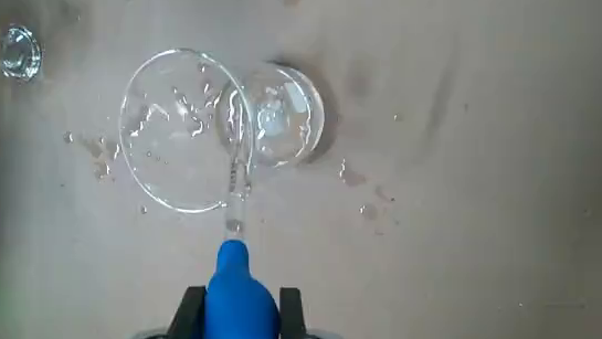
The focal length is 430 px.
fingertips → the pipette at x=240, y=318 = 2.3 cm
